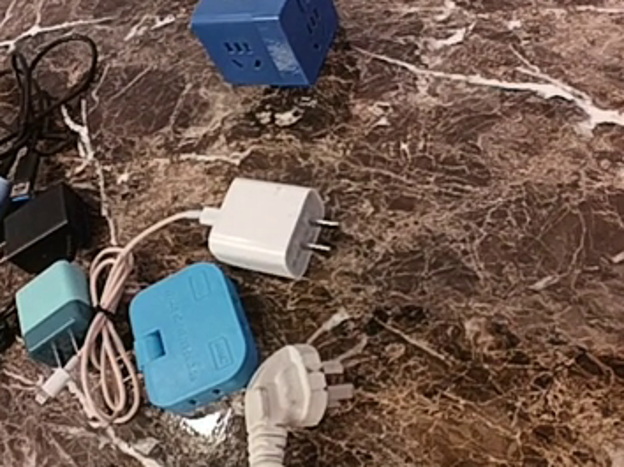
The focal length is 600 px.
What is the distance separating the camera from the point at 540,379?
0.773 feet

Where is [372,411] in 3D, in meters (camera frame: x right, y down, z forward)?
(0.027, 0.076, 0.251)

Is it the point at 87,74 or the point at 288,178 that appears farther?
the point at 87,74

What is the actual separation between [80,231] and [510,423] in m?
0.26

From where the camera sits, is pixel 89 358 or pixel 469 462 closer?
pixel 469 462

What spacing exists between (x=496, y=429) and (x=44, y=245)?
26.4 centimetres

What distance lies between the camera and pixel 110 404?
276mm

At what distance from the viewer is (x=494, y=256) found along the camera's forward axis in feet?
0.88

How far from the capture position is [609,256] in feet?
0.82

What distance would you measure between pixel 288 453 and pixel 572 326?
135 mm

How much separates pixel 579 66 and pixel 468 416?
195 millimetres

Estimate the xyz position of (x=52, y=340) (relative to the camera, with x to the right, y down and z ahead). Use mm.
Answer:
(-135, 56, 291)

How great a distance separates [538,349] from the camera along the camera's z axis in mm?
242

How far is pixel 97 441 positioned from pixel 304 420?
12.2 centimetres

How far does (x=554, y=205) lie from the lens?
0.27 metres

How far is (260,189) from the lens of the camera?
0.29m

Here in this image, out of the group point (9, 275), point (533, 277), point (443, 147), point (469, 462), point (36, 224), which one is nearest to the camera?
point (469, 462)

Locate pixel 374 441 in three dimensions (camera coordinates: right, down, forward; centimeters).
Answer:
(2.7, 8.8, 24.5)

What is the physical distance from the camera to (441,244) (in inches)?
10.95

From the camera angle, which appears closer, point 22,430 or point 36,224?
point 22,430

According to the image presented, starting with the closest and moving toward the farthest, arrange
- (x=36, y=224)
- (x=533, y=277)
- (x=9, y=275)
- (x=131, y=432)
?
1. (x=533, y=277)
2. (x=131, y=432)
3. (x=36, y=224)
4. (x=9, y=275)

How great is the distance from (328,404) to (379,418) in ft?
0.08

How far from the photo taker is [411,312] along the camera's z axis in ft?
0.88
